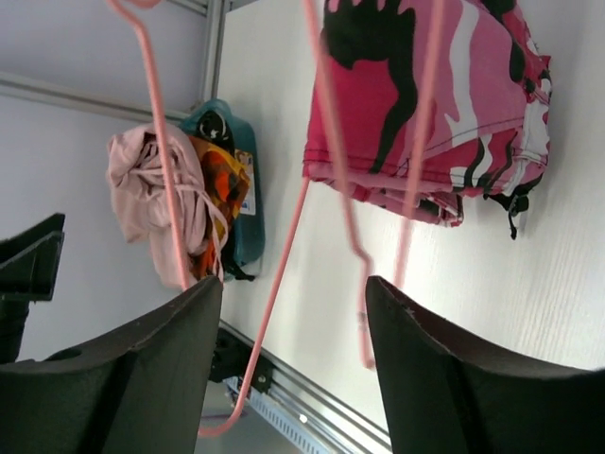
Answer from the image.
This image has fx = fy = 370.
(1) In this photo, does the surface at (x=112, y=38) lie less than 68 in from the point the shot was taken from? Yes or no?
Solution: Yes.
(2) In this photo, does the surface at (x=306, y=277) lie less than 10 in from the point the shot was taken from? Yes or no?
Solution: No.
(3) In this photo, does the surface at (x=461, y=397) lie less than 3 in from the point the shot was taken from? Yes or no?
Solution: Yes.
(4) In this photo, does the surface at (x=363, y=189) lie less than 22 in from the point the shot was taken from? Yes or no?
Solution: Yes.
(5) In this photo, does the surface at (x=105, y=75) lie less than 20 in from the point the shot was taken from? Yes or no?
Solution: No.
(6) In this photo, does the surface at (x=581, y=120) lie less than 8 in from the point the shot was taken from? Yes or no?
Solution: No.
